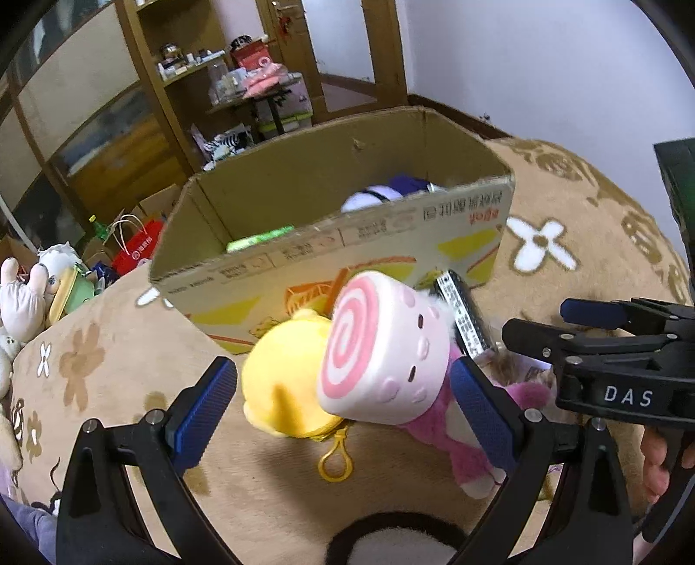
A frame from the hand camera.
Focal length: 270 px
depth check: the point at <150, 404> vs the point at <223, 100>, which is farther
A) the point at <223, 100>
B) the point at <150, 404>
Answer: A
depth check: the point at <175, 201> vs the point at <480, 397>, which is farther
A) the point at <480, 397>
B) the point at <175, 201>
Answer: B
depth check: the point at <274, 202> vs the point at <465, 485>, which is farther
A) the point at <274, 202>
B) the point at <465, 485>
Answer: A
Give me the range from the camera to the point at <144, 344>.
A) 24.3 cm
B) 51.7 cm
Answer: A
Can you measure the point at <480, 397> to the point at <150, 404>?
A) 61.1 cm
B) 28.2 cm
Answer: B
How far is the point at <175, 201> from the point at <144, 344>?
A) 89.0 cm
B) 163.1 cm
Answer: A
